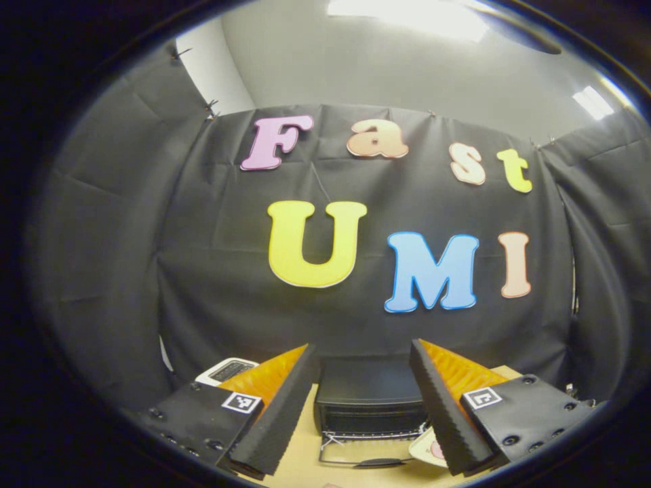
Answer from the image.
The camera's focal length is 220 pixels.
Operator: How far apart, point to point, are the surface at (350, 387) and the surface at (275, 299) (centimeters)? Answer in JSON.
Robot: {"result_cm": 41.4}
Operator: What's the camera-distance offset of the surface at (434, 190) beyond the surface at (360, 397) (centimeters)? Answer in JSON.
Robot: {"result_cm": 37.6}
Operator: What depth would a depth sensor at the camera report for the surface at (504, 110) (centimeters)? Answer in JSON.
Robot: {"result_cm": 119.1}
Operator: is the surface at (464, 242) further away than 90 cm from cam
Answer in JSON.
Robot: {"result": false}
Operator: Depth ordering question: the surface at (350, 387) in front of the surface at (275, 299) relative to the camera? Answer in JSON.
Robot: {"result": true}
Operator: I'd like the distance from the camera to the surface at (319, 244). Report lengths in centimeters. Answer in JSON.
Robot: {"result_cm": 75.1}
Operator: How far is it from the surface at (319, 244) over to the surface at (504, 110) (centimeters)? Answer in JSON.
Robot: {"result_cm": 239.1}
